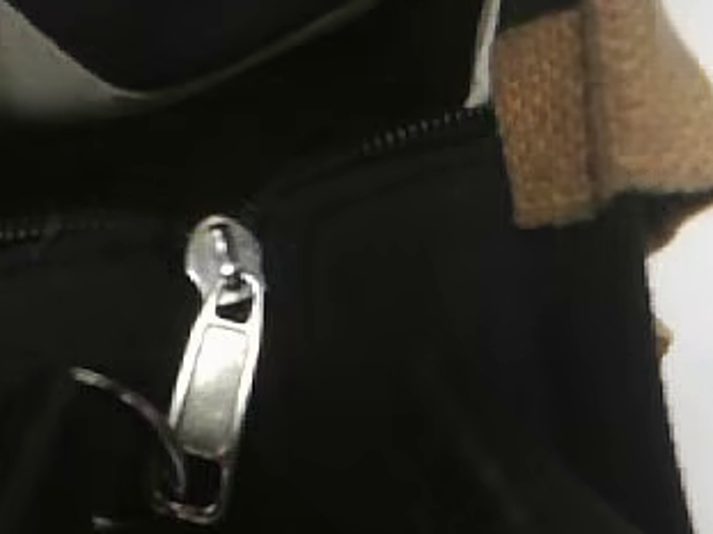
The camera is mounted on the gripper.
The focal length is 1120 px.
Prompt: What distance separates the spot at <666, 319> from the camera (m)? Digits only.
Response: 0.356

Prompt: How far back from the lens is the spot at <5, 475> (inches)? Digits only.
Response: 3.6

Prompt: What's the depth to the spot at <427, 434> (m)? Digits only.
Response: 0.111

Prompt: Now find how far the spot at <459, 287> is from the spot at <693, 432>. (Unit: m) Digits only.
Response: 0.228

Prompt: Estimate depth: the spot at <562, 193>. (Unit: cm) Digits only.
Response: 14.7

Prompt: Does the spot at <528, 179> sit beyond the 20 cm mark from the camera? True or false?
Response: False.

